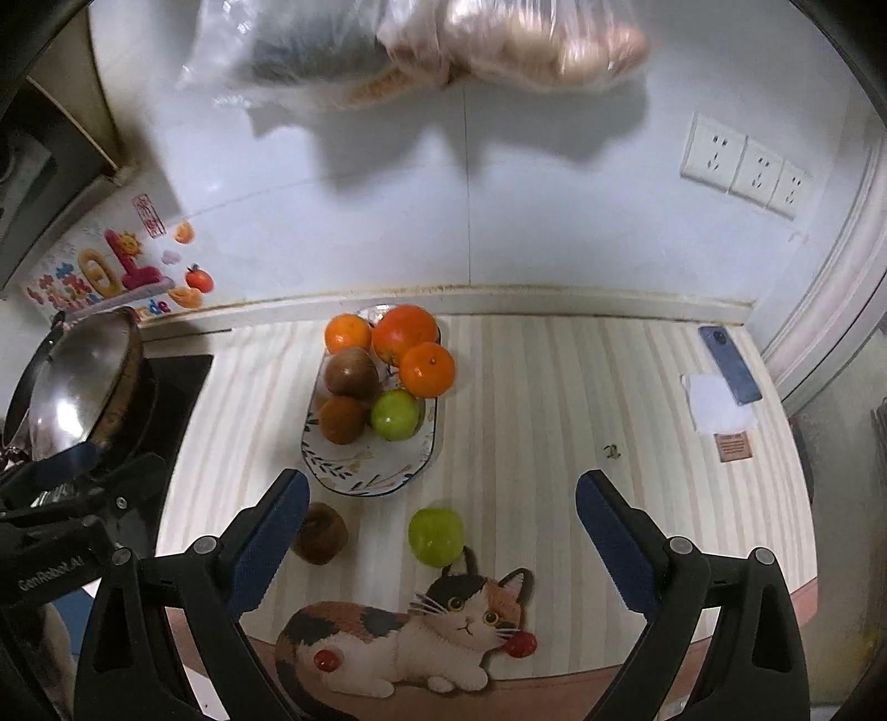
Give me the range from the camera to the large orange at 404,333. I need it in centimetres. Approx. 39.7 centimetres.
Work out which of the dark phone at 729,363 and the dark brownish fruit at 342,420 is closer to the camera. The dark brownish fruit.
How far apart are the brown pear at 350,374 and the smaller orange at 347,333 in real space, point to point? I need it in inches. Approx. 2.8 inches.
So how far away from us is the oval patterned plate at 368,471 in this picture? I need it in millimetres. Approx. 369 millimetres.
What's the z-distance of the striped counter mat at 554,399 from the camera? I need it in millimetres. Approx. 416 millimetres.
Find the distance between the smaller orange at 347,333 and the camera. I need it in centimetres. Approx. 42.3 centimetres.
